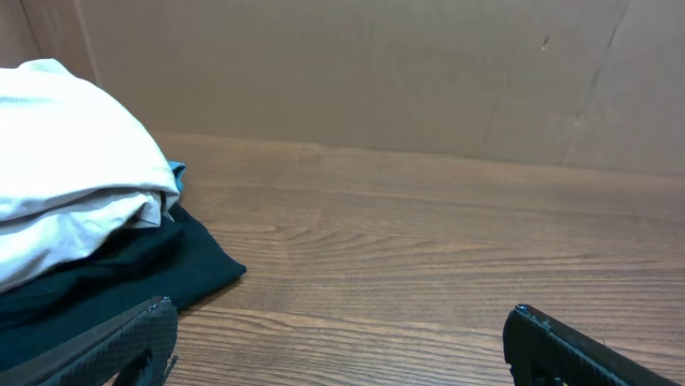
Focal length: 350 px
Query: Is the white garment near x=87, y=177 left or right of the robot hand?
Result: Left.
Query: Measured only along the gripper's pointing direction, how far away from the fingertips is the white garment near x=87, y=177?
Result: About 15 cm.
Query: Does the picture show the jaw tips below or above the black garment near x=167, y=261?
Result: Below.
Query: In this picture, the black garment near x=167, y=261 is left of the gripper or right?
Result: Left.
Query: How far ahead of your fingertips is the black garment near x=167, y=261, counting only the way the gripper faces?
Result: About 17 cm.
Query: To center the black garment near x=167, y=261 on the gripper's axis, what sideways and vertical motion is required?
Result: 15 cm left, 11 cm down.
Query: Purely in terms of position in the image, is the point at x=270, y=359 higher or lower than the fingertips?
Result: Lower.
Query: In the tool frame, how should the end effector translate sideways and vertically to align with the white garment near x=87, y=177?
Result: 18 cm left, 2 cm down.
